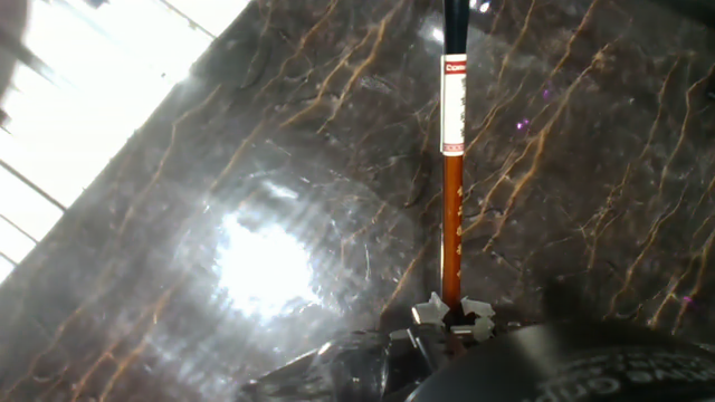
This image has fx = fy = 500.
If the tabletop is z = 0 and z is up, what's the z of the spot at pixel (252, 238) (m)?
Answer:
Relative to the tabletop, the height of the spot at pixel (252, 238) is 0.000 m.
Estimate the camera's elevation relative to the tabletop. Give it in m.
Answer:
The camera is 0.355 m above the tabletop.
